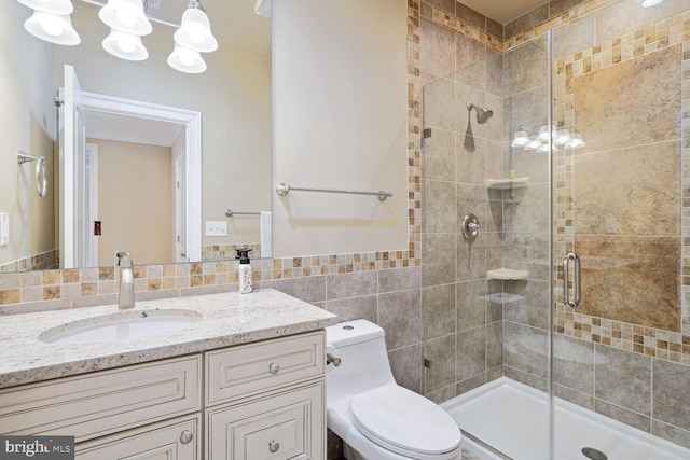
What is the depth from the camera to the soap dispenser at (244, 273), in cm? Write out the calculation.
Opposite edges: (243, 247), (244, 293)
Actual span across the line of sight ≈ 18.7 cm
Span in pixels = √((244 - 243)² + (293 - 247)²) = 46 px
Focal length ≈ 350 px
Depth = focal length · actual span / span in pixels = 350 · 18.7 / 46 = 142.3 cm
